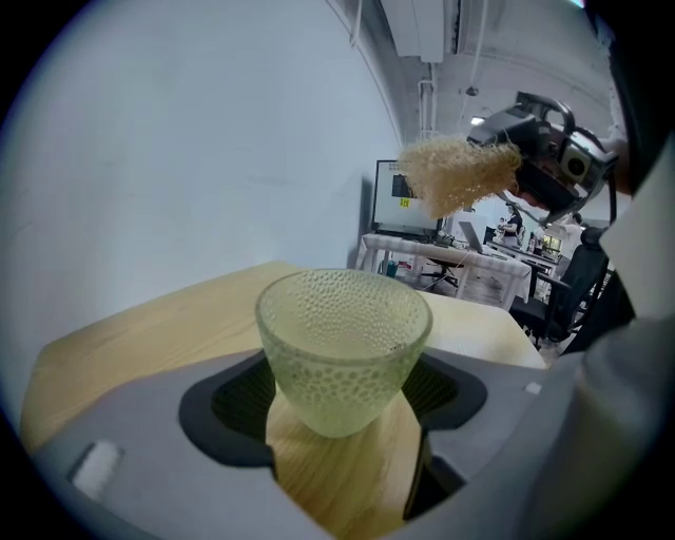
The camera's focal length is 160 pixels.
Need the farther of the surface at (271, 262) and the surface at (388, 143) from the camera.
The surface at (388, 143).
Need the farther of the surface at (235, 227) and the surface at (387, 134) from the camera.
The surface at (387, 134).
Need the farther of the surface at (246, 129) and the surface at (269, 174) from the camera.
The surface at (269, 174).
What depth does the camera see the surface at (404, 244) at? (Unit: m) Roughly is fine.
0.80 m.
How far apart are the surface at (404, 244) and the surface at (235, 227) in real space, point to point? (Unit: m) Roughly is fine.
0.76 m.
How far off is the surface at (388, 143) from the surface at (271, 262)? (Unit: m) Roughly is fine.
1.58 m.
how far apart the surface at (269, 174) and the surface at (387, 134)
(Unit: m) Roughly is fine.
1.44 m.
